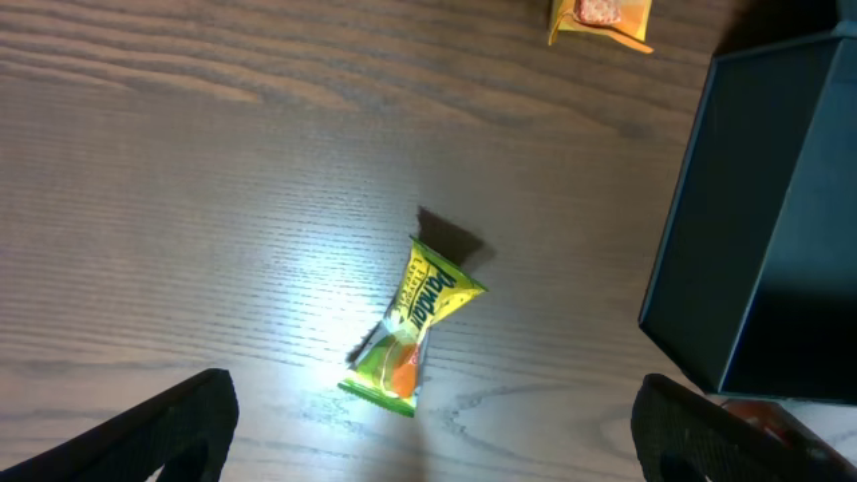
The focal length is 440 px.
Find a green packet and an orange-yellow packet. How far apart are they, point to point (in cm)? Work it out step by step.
Green packet: pixel (435, 289), depth ≈ 25.9 cm
Orange-yellow packet: pixel (626, 31), depth ≈ 23.2 cm
Offset in the image plane ≈ 17.5 cm
Depth offset = 25.9 - 23.2 = 2.7 cm
Distance = √(offset in the image plane² + depth offset²) = √(17.5² + 2.7²) = 17.7 cm
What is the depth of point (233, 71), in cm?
25.4
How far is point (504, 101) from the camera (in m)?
0.263
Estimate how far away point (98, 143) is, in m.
0.263
